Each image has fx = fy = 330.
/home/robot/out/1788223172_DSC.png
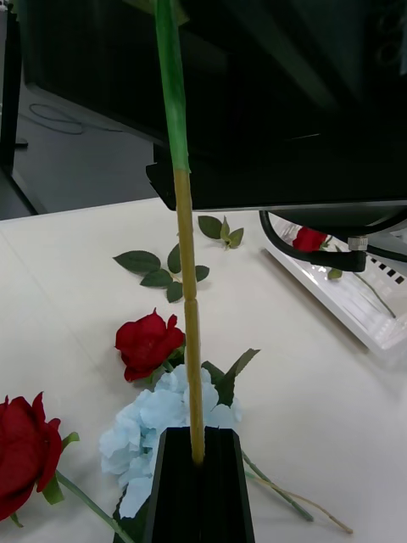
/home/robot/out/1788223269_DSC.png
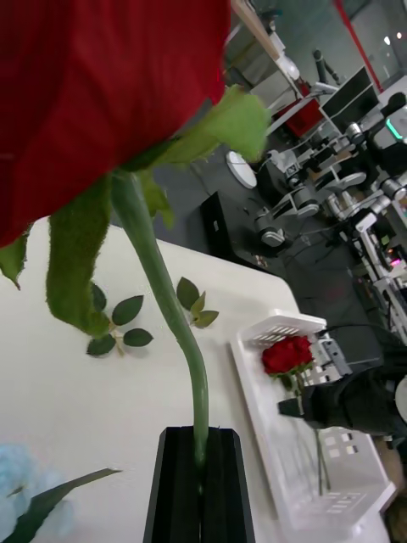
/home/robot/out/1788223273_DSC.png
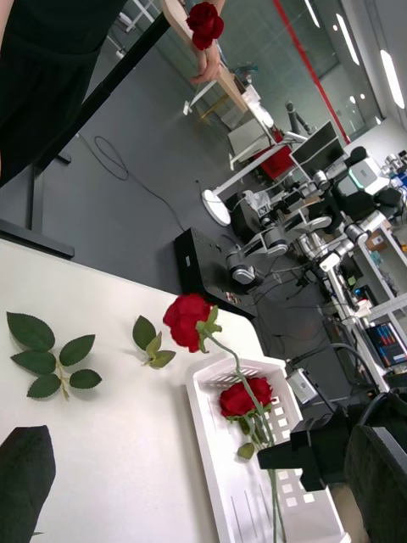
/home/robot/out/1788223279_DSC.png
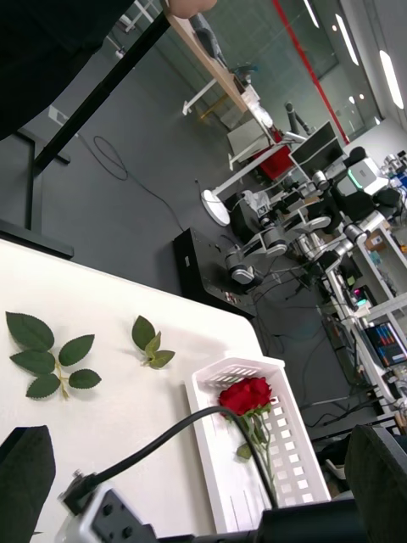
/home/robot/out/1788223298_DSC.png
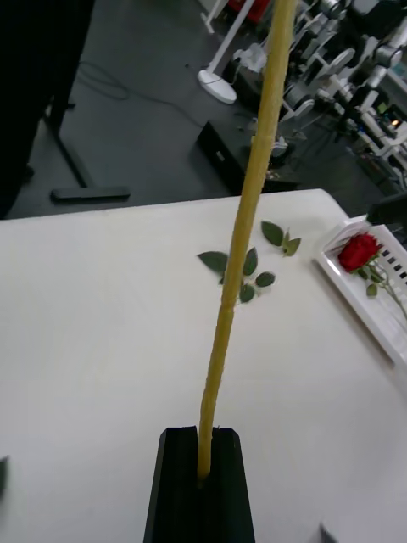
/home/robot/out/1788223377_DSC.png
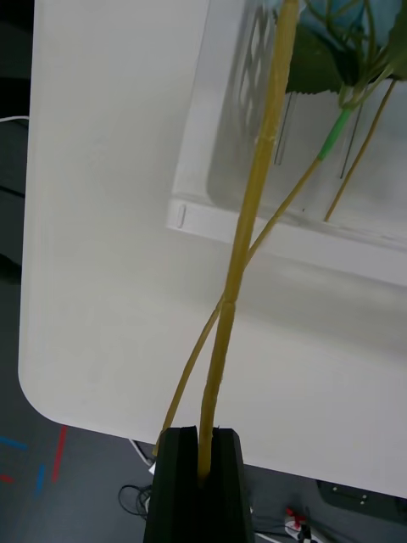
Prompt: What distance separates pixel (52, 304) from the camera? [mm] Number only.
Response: 309

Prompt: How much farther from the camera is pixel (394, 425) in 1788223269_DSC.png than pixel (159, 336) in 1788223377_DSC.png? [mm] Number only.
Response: 123

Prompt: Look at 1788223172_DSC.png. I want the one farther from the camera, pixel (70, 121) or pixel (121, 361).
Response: pixel (70, 121)

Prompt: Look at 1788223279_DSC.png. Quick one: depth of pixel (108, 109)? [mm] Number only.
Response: 2930

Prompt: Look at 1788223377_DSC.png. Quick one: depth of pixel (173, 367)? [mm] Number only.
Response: 302

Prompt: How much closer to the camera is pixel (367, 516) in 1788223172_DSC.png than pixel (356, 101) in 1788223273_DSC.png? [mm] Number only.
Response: 5372

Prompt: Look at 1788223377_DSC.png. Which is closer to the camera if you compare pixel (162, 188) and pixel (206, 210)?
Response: pixel (206, 210)

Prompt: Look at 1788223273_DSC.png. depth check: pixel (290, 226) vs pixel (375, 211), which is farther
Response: pixel (290, 226)

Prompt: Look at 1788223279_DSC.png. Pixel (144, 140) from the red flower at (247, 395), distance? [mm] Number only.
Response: 3007

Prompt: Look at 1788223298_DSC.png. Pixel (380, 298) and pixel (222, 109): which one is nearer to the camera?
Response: pixel (380, 298)

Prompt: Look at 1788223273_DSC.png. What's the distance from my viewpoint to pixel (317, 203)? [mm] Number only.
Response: 2266

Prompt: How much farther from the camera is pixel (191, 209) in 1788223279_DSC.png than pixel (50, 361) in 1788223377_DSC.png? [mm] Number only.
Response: 2944

